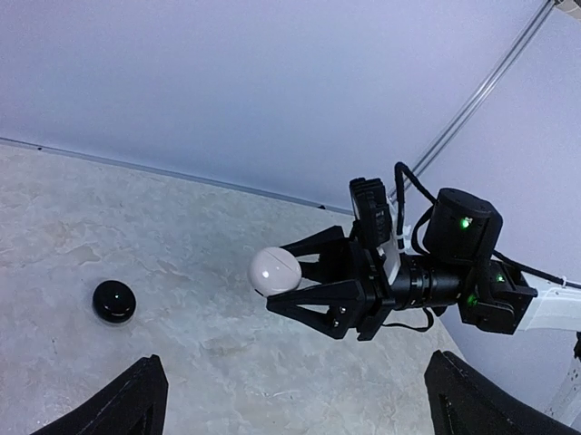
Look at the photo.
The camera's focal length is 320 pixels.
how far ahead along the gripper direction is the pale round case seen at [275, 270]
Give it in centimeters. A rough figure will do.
17

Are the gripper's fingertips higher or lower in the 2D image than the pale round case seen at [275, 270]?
lower

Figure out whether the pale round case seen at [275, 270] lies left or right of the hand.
left

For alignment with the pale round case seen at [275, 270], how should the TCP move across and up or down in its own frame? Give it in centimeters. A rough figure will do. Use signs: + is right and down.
-1, 8

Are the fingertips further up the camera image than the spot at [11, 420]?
yes

